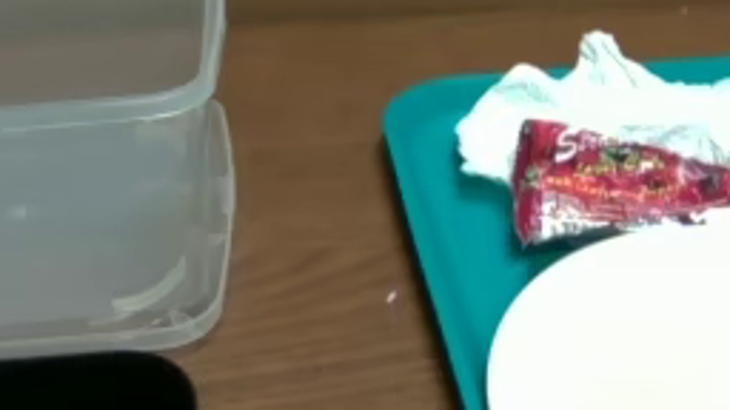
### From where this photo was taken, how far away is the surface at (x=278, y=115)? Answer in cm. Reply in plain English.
The distance from the camera to the surface at (x=278, y=115) is 50.2 cm.

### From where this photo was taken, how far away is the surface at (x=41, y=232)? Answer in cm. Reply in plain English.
The distance from the camera to the surface at (x=41, y=232) is 32.6 cm.

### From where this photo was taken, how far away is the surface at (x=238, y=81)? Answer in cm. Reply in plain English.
The distance from the camera to the surface at (x=238, y=81) is 53.6 cm.

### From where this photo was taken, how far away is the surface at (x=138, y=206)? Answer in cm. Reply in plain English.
The distance from the camera to the surface at (x=138, y=206) is 32.3 cm.

